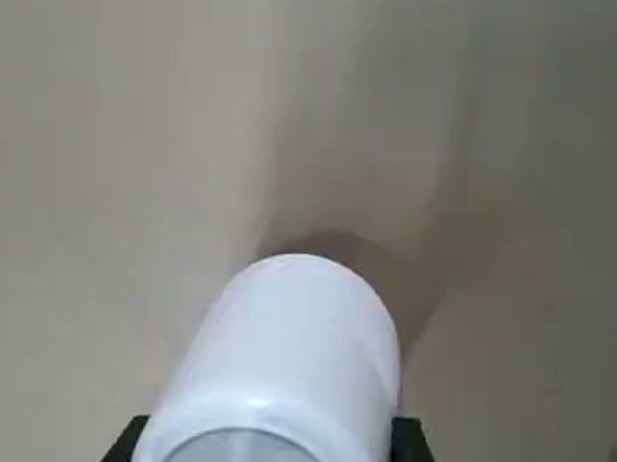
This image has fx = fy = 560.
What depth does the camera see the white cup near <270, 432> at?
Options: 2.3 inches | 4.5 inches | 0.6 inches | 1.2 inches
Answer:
4.5 inches
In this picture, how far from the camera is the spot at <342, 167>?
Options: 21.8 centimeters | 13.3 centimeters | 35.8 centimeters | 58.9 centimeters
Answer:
21.8 centimeters
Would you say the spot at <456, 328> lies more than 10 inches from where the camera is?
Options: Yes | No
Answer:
No
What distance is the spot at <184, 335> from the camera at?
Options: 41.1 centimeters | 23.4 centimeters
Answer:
23.4 centimeters
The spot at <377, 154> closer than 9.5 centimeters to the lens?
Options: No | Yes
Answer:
No
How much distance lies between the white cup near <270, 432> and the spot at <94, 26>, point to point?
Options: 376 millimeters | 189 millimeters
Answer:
189 millimeters
